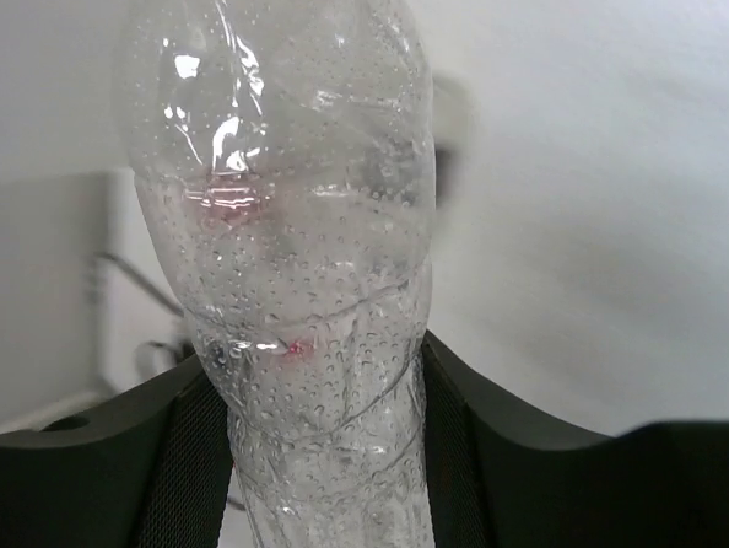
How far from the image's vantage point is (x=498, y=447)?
0.064 meters

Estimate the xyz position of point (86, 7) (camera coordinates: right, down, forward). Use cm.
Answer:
(-33.4, -31.9, 56.8)

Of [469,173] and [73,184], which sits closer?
[469,173]

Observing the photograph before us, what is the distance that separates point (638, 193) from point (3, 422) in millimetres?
904

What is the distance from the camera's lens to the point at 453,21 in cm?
34.6

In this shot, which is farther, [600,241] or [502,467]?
[600,241]

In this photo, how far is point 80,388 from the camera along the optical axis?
824 mm

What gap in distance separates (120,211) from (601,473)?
30.40 inches

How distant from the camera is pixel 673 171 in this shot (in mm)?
282

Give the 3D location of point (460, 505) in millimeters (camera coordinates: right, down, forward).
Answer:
(17, 42, 86)

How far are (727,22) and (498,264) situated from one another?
7.27 inches

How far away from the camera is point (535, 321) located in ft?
1.143

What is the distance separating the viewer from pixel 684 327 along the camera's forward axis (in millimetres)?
292

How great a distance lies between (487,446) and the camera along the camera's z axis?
0.069 m

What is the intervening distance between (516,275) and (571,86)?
130mm

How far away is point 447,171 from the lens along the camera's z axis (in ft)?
1.215

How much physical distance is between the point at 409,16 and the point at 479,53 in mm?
67

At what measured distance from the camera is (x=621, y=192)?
0.300 m

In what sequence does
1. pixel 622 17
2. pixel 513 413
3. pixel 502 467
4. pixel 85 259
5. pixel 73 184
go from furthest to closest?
pixel 85 259
pixel 73 184
pixel 622 17
pixel 513 413
pixel 502 467

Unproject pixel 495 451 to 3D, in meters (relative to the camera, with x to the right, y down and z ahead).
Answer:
(0.018, 0.024, 0.065)

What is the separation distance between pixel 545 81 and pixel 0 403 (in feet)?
2.795

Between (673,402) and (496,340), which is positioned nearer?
(673,402)

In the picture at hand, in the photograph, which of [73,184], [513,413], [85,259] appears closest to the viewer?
[513,413]
